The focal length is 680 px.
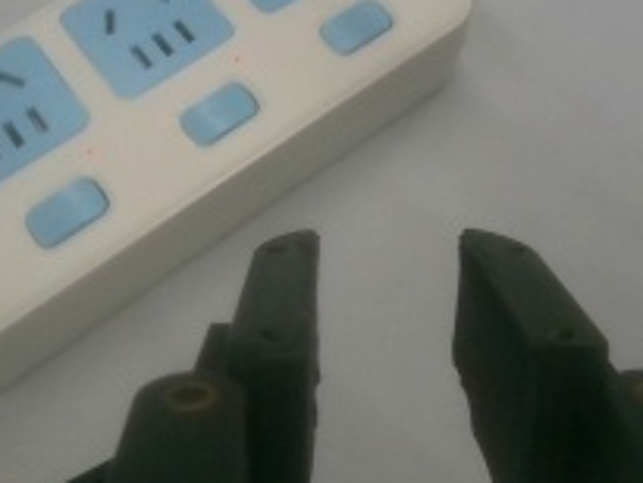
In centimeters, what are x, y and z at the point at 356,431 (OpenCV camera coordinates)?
(0.9, 4.6, 16.7)

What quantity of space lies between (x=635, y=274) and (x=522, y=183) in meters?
0.038

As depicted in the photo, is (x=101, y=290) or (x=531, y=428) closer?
(x=531, y=428)

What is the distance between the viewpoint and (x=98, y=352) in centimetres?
17.4

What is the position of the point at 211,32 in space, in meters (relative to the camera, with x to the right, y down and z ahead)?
(-0.028, -0.053, 0.173)

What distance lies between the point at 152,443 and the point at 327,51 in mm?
128

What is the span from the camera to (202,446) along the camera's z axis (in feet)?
0.207

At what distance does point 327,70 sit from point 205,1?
38 mm

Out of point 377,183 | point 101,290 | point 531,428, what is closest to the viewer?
point 531,428

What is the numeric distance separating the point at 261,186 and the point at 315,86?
0.094 ft

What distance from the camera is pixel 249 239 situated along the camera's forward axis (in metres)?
0.184

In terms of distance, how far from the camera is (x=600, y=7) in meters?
0.212

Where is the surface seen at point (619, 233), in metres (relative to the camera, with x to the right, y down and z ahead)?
(0.081, -0.002, 0.185)

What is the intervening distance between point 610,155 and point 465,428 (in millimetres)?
89

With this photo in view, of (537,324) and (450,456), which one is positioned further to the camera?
(450,456)

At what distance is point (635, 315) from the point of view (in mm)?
177

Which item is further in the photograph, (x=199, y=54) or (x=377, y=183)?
(x=377, y=183)

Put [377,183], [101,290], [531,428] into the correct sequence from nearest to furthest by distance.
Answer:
[531,428]
[101,290]
[377,183]

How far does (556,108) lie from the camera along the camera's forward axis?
199 millimetres

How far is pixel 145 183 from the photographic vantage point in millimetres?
158

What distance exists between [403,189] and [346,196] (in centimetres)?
1.6

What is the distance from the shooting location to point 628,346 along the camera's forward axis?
174mm

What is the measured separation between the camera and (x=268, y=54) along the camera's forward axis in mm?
170
